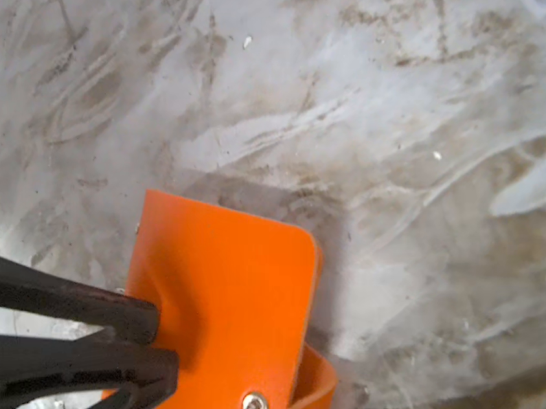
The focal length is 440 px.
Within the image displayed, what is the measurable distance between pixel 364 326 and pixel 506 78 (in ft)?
0.238

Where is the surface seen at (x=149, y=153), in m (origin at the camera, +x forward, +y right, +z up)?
(0.174, -0.047, 0.017)

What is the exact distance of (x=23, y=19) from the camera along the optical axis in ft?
0.739

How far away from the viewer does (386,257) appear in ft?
0.406

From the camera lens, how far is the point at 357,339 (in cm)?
12.4

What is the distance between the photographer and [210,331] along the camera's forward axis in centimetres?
13.2

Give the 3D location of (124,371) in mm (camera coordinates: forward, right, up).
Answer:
(114, -40, -42)

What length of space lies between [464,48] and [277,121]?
58 millimetres

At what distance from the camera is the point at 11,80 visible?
0.224 metres

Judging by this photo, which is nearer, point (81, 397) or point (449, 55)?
point (449, 55)

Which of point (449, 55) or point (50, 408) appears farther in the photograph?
point (50, 408)

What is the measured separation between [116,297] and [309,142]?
0.249 ft

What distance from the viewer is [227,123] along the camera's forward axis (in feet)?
0.517

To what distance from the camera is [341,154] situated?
5.32 inches

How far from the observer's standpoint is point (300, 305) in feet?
0.384

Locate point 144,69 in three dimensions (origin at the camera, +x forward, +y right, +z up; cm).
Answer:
(18.1, -5.1, 4.9)

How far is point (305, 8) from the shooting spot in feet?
0.487

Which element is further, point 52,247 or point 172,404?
point 52,247

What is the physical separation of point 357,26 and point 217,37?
0.053 meters

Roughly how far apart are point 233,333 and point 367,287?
42mm

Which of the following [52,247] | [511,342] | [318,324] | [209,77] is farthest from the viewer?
[52,247]

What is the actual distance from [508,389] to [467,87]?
75 mm

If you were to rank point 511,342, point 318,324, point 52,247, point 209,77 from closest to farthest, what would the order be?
1. point 511,342
2. point 318,324
3. point 209,77
4. point 52,247
